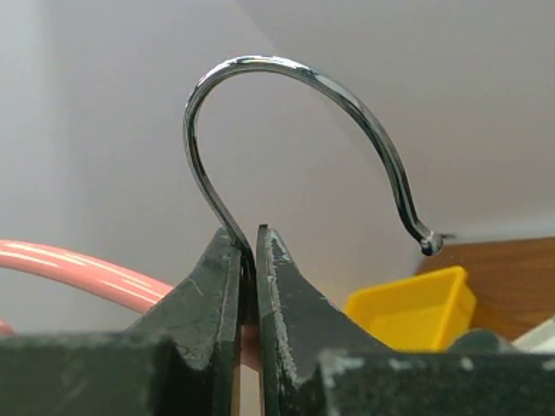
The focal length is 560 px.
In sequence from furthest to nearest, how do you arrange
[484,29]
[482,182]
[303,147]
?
[303,147] > [482,182] > [484,29]

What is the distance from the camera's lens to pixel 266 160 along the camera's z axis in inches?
39.75

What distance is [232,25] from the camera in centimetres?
100.4

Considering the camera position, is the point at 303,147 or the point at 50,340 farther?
the point at 303,147

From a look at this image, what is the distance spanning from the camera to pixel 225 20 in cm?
99.6

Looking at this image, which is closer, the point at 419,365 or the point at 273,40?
the point at 419,365

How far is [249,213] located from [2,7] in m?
0.512

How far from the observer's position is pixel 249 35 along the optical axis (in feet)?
3.343

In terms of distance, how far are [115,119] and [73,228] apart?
7.25 inches

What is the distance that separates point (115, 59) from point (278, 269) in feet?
2.839

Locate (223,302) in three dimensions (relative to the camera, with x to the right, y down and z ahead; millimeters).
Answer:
(-9, 16, 94)

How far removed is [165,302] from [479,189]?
3.152 feet

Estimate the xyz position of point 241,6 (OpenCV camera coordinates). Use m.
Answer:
(-0.068, -0.373, 1.019)

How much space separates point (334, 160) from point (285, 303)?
3.274ft

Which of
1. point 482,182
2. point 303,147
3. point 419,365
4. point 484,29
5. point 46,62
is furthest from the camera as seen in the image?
point 303,147

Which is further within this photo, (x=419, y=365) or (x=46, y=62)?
(x=46, y=62)

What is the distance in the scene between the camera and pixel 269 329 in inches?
3.38

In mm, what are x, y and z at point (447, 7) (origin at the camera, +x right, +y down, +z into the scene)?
(232, -274, 760)

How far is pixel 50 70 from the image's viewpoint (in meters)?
0.845

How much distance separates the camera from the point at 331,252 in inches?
41.56

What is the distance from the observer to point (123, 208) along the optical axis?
34.54 inches

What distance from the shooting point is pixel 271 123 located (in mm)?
1021

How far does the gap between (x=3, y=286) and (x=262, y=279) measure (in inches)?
30.84
